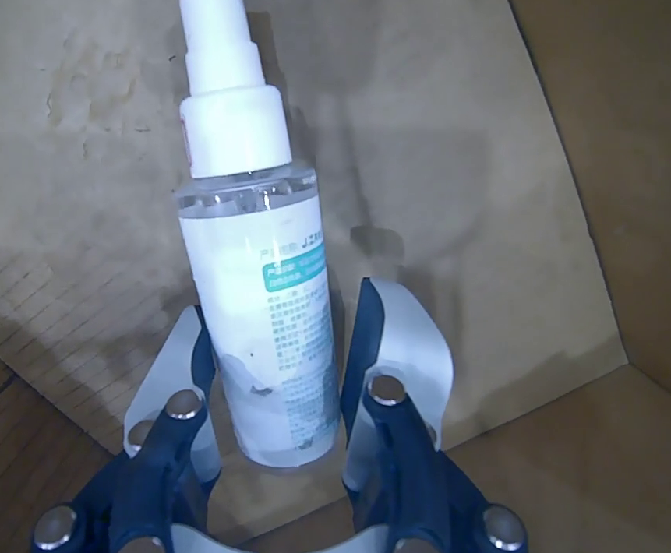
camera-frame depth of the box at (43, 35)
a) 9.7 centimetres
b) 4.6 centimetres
a)
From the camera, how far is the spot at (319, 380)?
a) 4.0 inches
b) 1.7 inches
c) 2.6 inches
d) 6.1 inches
a)
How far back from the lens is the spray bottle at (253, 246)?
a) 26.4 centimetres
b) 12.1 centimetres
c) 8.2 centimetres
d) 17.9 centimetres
c)
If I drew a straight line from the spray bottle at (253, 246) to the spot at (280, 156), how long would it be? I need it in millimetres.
21 millimetres.
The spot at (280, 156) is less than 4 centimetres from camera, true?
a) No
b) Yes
a)
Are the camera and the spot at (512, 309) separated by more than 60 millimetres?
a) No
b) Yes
b)
